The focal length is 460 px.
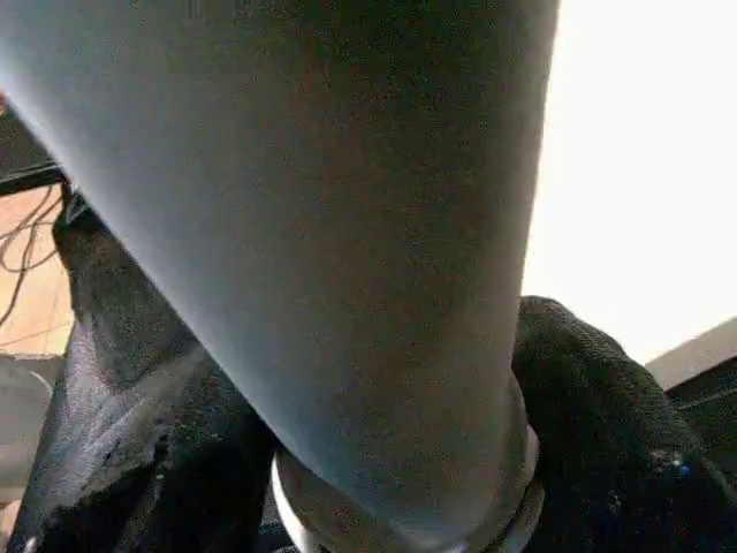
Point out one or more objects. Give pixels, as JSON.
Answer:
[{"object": "leg", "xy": [346, 229]}]

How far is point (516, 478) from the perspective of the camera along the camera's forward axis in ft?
0.27
